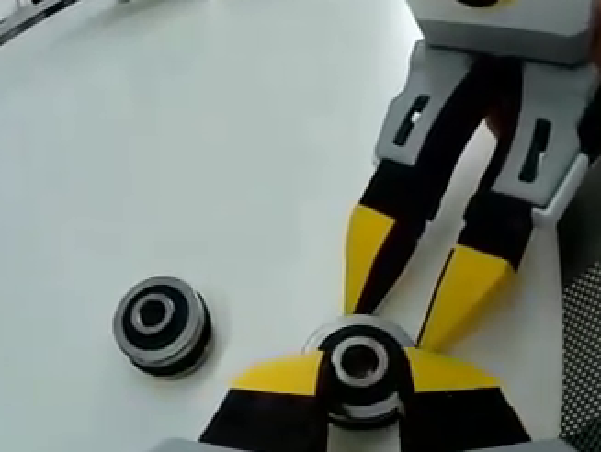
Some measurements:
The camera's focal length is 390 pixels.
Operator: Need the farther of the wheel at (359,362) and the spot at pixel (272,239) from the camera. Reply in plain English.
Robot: Of the wheel at (359,362) and the spot at pixel (272,239), the one sitting further away is the spot at pixel (272,239).
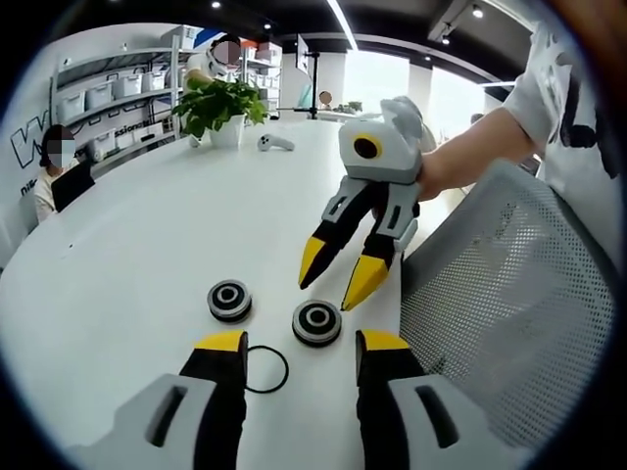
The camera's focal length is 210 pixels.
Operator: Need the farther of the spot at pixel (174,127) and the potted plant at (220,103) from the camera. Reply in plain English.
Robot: Of the spot at pixel (174,127) and the potted plant at (220,103), the one sitting further away is the spot at pixel (174,127).
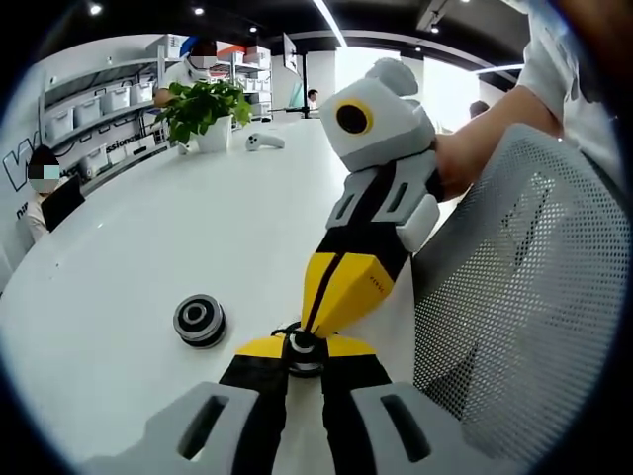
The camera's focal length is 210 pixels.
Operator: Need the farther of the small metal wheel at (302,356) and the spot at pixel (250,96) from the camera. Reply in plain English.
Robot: Of the small metal wheel at (302,356) and the spot at pixel (250,96), the one sitting further away is the spot at pixel (250,96).
